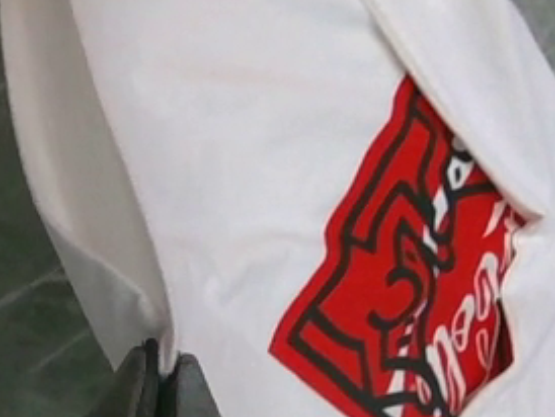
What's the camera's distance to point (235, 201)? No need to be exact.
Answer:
approximately 0.35 meters
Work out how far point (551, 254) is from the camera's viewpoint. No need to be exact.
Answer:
approximately 0.54 meters
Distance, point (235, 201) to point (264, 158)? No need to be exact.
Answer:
approximately 0.03 meters
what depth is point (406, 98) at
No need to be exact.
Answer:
approximately 0.44 meters
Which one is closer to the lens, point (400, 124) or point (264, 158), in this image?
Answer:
point (264, 158)
